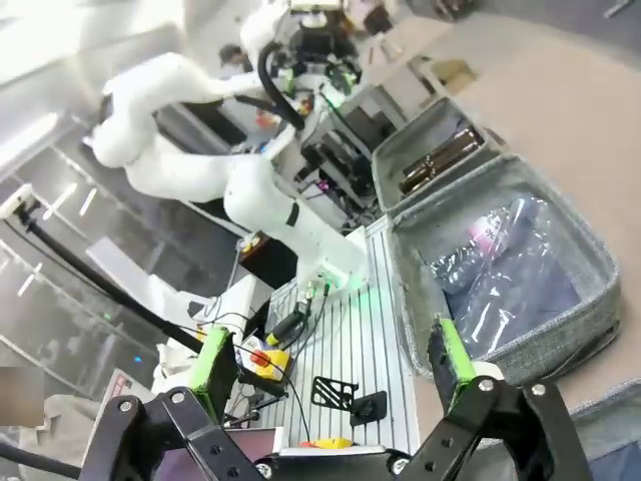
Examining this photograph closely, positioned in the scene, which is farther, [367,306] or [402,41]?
[402,41]

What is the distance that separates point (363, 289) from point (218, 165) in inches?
17.65

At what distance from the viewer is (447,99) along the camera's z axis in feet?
2.386

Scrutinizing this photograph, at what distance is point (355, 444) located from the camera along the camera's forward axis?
1.959ft

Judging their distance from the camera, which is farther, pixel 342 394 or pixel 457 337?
pixel 342 394

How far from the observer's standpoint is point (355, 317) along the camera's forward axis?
0.843 metres

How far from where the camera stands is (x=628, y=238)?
322 mm

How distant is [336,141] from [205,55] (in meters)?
2.752

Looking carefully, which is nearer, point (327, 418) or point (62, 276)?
point (327, 418)

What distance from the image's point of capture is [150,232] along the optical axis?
10.690ft

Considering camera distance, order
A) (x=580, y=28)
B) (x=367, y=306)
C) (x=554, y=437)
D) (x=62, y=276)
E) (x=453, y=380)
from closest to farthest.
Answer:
(x=554, y=437) < (x=453, y=380) < (x=367, y=306) < (x=580, y=28) < (x=62, y=276)

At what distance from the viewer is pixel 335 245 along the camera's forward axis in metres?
0.904

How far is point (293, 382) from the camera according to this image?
852mm

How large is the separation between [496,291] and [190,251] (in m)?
3.456

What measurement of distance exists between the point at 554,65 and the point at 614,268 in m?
0.590

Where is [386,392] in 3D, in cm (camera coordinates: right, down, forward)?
(12.2, 27.2, 64.2)

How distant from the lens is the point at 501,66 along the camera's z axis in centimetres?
76.4

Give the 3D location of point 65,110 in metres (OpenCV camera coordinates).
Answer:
(-2.337, -1.250, 2.582)

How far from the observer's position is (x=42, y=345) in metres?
2.115

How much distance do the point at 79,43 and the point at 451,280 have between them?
3225mm

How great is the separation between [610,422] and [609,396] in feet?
0.228

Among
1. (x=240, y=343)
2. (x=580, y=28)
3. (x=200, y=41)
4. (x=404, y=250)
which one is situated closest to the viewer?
(x=404, y=250)

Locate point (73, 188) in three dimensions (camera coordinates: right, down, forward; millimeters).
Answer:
(-2245, -532, 2744)
